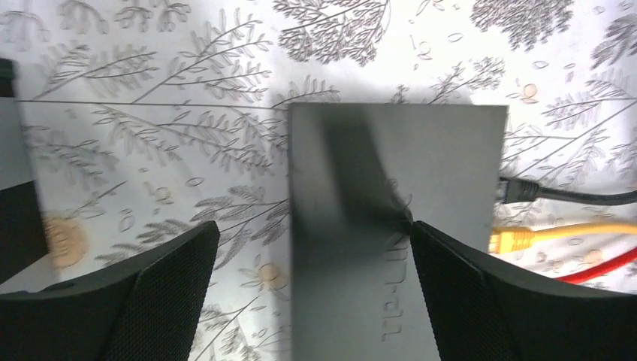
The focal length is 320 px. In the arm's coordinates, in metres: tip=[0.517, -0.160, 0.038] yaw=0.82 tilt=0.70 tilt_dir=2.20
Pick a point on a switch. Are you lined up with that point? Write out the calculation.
Switch: pixel (398, 188)
Spot straight below the gripper: (314, 223)
Error right in the picture ≈ 0.038 m
Error up in the picture ≈ 0.016 m
Picture right, in the arm's axes = (cos(yaw), sin(yaw)) = (cos(0.82), sin(0.82)) = (0.682, 0.731)
Picture up, in the arm's axes = (-sin(yaw), cos(yaw)) = (-0.731, 0.682)
Move = error right × picture right + error up × picture up = 0.038 × (0.682, 0.731) + 0.016 × (-0.731, 0.682) = (0.014, 0.039) m
New position = tip + move = (0.517, -0.160) + (0.014, 0.039) = (0.531, -0.121) m
Distance to move = √(0.014² + 0.039²) = 0.041 m
Lined up (within 0.02 m)? 0.041 ≥ 0.02, so no
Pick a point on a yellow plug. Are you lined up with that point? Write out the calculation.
Yellow plug: pixel (511, 239)
Spot straight below the gripper: (314, 223)
Error right in the picture ≈ 0.106 m
Error up in the picture ≈ -0.014 m
Picture right, in the arm's axes = (cos(yaw), sin(yaw)) = (cos(0.82), sin(0.82)) = (0.682, 0.731)
Picture up, in the arm's axes = (-sin(yaw), cos(yaw)) = (-0.731, 0.682)
Move = error right × picture right + error up × picture up = 0.106 × (0.682, 0.731) + (-0.014) × (-0.731, 0.682) = (0.083, 0.068) m
New position = tip + move = (0.517, -0.160) + (0.083, 0.068) = (0.600, -0.092) m
Distance to move = √(0.083² + 0.068²) = 0.107 m
Lined up (within 0.02 m)? 0.107 ≥ 0.02, so no
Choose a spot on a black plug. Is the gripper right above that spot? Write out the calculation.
Black plug: pixel (518, 188)
Spot straight below the gripper: (314, 223)
Error right in the picture ≈ 0.107 m
Error up in the picture ≈ 0.013 m
Picture right, in the arm's axes = (cos(yaw), sin(yaw)) = (cos(0.82), sin(0.82)) = (0.682, 0.731)
Picture up, in the arm's axes = (-sin(yaw), cos(yaw)) = (-0.731, 0.682)
Move = error right × picture right + error up × picture up = 0.107 × (0.682, 0.731) + 0.013 × (-0.731, 0.682) = (0.063, 0.087) m
New position = tip + move = (0.517, -0.160) + (0.063, 0.087) = (0.580, -0.073) m
Distance to move = √(0.063² + 0.087²) = 0.107 m
Lined up (within 0.02 m)? 0.107 ≥ 0.02, so no
